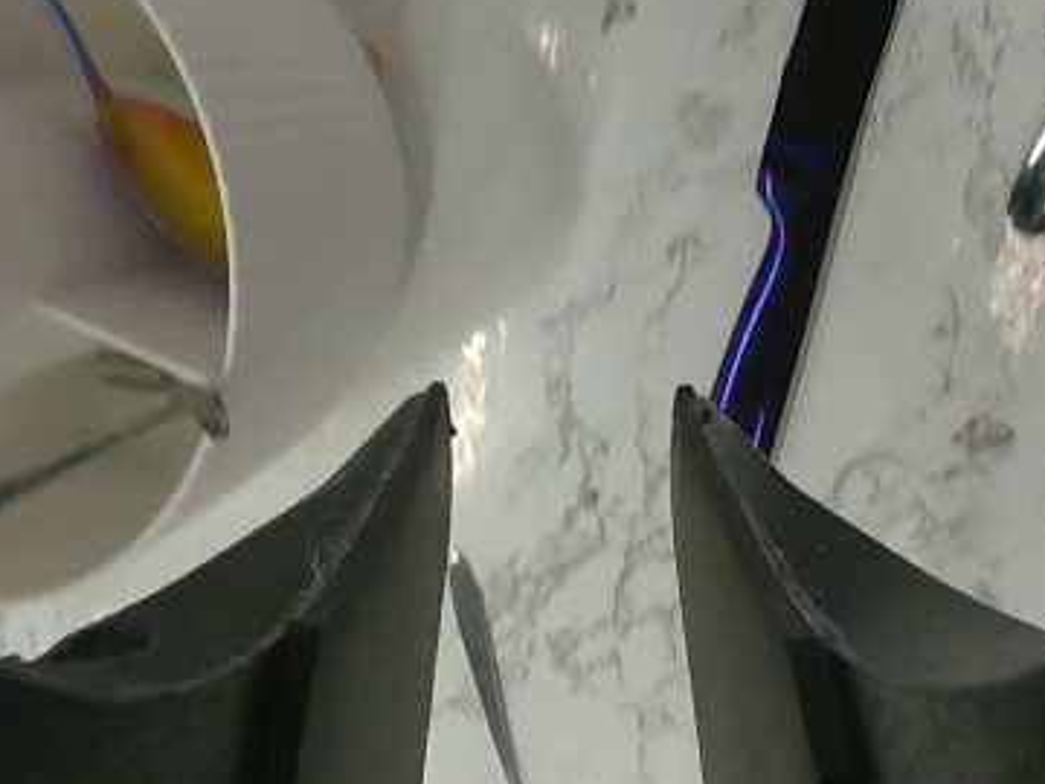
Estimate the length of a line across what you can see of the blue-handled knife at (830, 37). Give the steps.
Physical size ≈ 1.9 cm
Edge pixels: (801, 29), (884, 53)
Size in pixels = √((884 - 801)² + (53 - 29)²) = 86 px
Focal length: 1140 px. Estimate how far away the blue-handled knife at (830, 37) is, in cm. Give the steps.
Depth = focal length · physical size / size in pixels = 1140 · 1.9 / 86 = 25.2 cm
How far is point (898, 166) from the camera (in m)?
0.25
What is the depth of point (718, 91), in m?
0.26
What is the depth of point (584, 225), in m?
0.28
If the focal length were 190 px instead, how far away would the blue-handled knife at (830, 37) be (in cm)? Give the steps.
Depth = focal length · physical size / size in pixels = 190 · 1.9 / 86 = 4.2 cm
